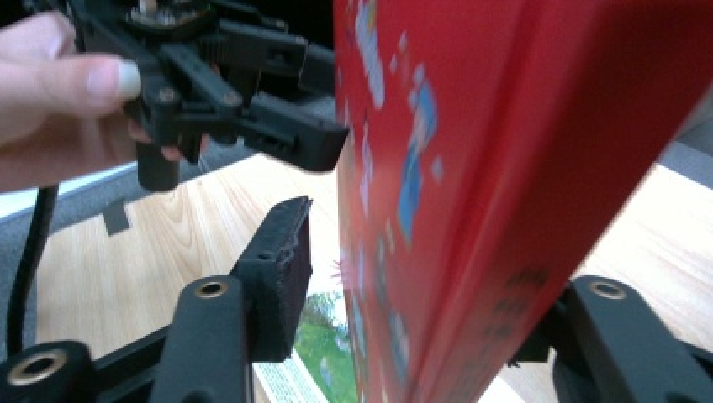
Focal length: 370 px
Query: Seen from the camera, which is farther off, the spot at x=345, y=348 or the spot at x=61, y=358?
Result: The spot at x=345, y=348 is more distant.
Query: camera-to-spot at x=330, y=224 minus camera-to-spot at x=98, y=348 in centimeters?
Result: 8.0 centimeters more distance.
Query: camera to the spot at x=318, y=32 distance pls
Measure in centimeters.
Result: Depth: 142.4 centimeters.
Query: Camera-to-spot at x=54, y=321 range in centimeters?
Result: Roughly 29.7 centimeters.
